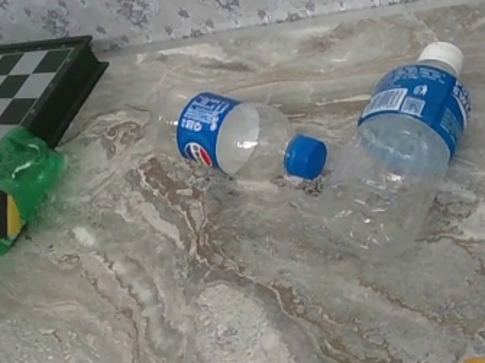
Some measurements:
**Question:** Tell me: the green bottle at (26, 169) or the white cap at (442, 51), which is nearer the camera?
**Answer:** the white cap

**Question:** How wide is the blue cap at (306, 155), for grasping purposes? (in centimeters) No need to be exact. Spell it out.
**Answer:** three centimetres

